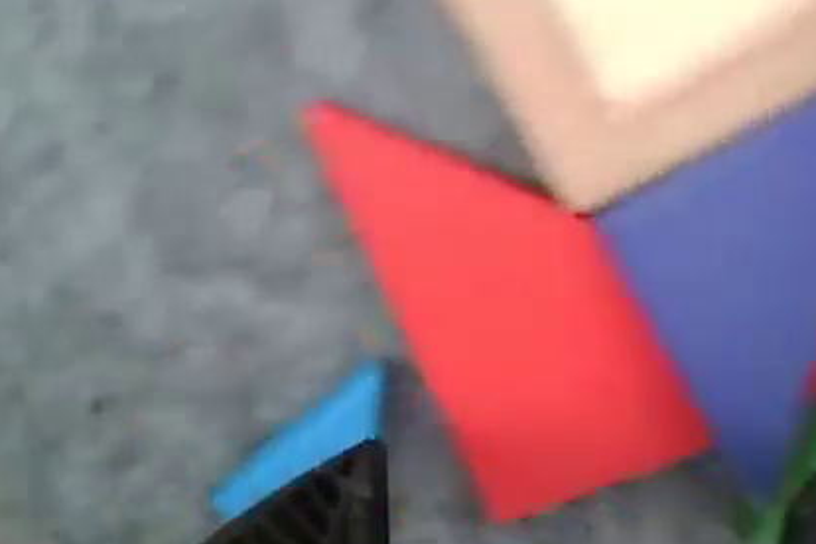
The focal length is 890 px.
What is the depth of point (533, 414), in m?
0.143
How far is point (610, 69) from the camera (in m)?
0.119
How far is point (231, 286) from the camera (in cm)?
13.6
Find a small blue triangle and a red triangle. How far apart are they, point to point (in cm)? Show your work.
Small blue triangle: at (343, 418), depth ≈ 13.9 cm
Red triangle: at (558, 389), depth ≈ 14.1 cm
Offset in the image plane ≈ 3.4 cm
Depth offset = 14.1 - 13.9 = 0.2 cm
Distance = sqrt(offset in the image plane^2 + depth offset^2) = sqrt(3.4^2 + 0.2^2) = 3.4 cm
